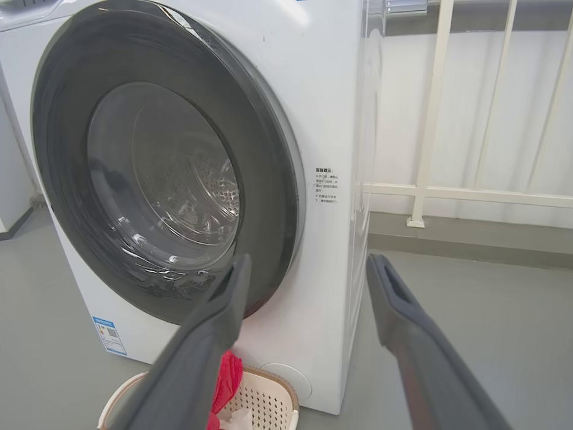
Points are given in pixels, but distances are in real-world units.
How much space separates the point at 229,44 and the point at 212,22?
0.031 metres

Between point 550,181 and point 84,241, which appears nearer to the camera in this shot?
point 84,241

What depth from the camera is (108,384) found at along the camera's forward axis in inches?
24.42

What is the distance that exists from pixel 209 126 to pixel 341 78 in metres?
0.178

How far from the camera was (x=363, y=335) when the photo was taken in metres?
0.692

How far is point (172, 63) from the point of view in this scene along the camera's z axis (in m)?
0.338

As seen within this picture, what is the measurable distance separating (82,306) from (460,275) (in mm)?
1161

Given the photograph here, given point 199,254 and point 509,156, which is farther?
point 509,156

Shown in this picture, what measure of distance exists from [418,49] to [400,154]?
1.086 feet

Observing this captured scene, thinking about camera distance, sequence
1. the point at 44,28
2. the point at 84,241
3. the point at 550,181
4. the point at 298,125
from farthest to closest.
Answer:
the point at 550,181 > the point at 84,241 > the point at 44,28 > the point at 298,125

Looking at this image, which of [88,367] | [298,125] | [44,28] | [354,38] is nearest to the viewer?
[354,38]

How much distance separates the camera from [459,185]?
3.300ft

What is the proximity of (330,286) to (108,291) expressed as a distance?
44.7cm

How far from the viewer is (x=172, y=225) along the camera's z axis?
507 millimetres

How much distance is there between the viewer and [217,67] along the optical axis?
313 millimetres

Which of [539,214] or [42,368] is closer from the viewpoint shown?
[42,368]

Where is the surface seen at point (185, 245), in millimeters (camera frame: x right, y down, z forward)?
(-171, 52, 509)

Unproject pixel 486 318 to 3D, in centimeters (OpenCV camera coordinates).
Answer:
(53.1, 27.5, 74.6)

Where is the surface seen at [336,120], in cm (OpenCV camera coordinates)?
(5.7, -10.6, 32.5)

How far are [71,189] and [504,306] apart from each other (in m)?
1.049

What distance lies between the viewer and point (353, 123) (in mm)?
322

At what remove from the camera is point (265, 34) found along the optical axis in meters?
0.318

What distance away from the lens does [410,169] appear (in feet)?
3.359
